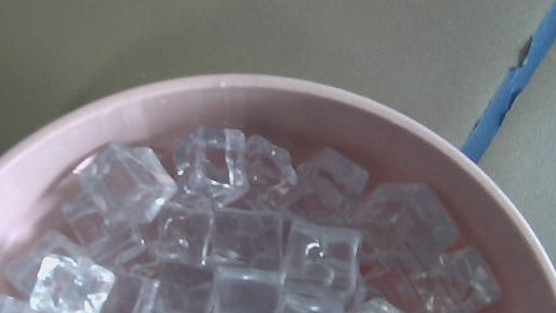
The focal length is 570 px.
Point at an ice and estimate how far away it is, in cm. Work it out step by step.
Position in the image: (210, 158)
Edge pixels: (210, 127), (210, 198)
Span in pixels = 198 - 127 = 71 px
Actual span ~ 2.5 cm
Distance from the camera = focal length * actual span / span in pixels = 570 * 2.5 / 71 = 20.1 cm
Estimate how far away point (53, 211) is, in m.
0.208
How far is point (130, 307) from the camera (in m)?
0.198
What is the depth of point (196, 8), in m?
0.255
